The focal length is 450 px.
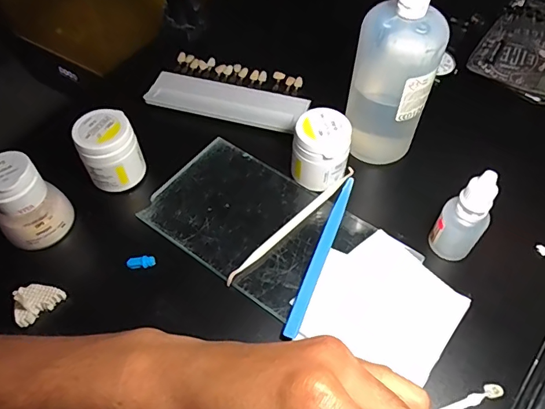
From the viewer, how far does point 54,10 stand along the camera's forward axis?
2.079 ft

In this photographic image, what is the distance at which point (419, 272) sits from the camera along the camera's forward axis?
327 millimetres

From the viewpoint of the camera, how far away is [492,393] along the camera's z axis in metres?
0.280

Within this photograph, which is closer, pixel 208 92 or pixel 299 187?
pixel 299 187

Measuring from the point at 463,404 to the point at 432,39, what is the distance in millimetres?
231

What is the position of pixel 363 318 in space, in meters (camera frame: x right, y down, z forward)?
(0.062, 0.078, 0.310)

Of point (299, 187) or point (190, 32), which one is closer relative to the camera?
point (299, 187)

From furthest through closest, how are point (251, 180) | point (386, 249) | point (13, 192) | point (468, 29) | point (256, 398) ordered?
point (468, 29) → point (251, 180) → point (386, 249) → point (13, 192) → point (256, 398)

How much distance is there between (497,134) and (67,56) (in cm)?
55.7

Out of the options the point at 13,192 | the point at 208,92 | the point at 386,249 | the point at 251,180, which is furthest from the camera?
the point at 208,92

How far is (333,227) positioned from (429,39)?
0.476ft

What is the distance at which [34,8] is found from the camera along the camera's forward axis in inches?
24.25

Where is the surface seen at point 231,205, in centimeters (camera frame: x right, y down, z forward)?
(-3.2, 0.1, 35.9)

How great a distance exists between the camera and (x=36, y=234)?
326 mm

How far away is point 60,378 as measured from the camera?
204mm

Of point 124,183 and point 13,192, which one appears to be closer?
point 13,192

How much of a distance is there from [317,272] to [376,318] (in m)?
0.050

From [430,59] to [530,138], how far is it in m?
0.223

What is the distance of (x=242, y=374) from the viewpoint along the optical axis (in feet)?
0.600

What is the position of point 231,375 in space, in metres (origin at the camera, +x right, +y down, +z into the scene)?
(-0.017, 0.070, 0.186)

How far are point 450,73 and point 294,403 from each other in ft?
1.155

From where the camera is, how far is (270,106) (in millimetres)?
437

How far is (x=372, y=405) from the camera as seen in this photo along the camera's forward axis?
0.603 feet
